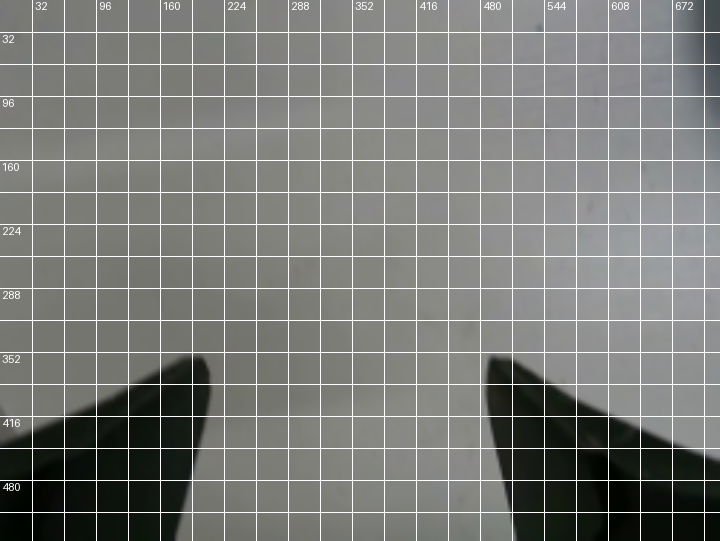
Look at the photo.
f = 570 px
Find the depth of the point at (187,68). 26.0 centimetres
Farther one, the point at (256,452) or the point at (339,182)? the point at (256,452)
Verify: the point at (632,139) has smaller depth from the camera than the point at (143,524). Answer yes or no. no
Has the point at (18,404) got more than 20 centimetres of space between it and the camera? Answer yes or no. yes
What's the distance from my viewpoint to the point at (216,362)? 31.4 centimetres
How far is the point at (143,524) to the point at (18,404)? 28.2 centimetres
